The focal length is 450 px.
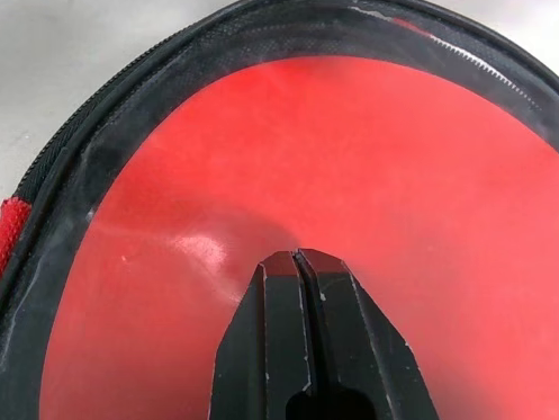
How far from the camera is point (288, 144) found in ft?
0.40

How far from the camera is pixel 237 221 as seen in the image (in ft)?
0.36

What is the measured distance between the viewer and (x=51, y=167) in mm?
92

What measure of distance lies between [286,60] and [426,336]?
0.09 meters

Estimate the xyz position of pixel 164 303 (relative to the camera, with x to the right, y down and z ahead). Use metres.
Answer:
(-0.025, 0.021, 0.096)

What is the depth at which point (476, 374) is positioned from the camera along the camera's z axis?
11.6 cm

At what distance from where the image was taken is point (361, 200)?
0.12 metres

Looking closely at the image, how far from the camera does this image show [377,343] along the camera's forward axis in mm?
69

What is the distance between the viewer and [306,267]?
0.09 meters

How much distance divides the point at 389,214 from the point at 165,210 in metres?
0.06

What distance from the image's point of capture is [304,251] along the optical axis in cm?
9.8

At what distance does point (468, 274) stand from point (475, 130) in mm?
48

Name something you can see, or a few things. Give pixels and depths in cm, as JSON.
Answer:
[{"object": "table tennis paddle", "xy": [372, 207], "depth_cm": 12.3}]

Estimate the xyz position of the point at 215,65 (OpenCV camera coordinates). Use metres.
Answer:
(-0.017, -0.039, 0.120)

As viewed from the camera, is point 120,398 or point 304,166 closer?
point 120,398

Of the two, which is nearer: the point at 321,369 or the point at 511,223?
the point at 321,369

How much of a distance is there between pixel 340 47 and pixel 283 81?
2.4cm

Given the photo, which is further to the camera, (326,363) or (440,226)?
(440,226)
